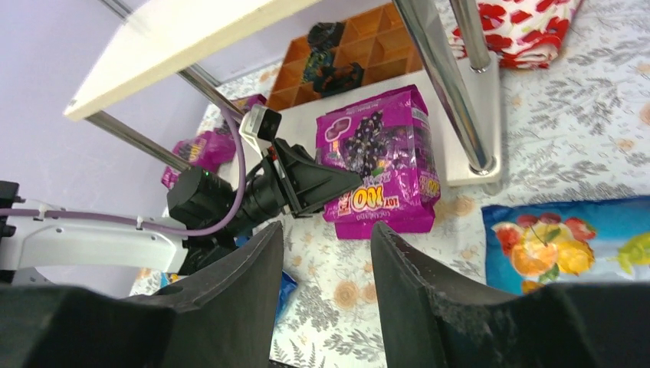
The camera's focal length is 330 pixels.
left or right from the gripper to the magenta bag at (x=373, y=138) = right
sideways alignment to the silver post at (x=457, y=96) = right by 11.3 cm
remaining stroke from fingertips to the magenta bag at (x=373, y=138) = 20.2 cm
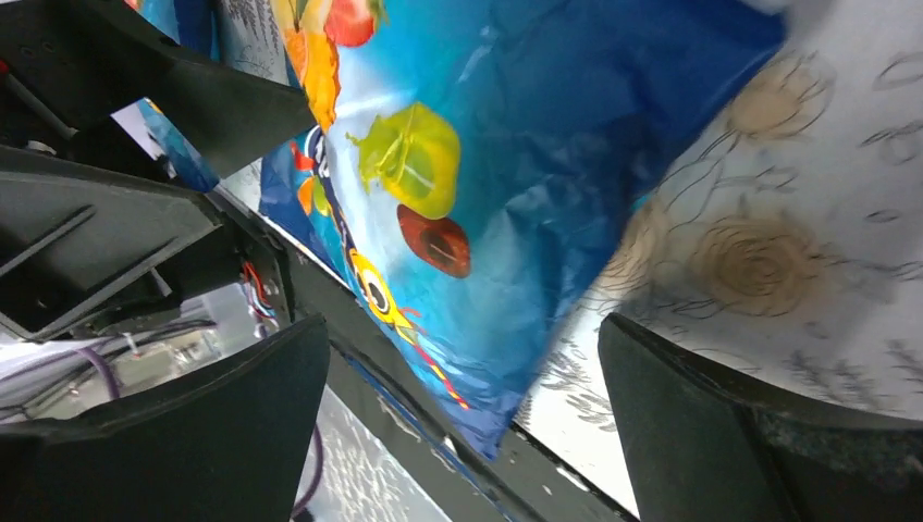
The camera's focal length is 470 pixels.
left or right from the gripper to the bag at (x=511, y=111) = right
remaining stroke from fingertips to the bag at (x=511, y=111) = 1.7 cm
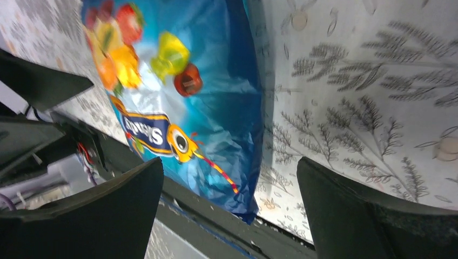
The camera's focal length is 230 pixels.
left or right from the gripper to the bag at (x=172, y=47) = left
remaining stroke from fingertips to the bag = 5.2 cm
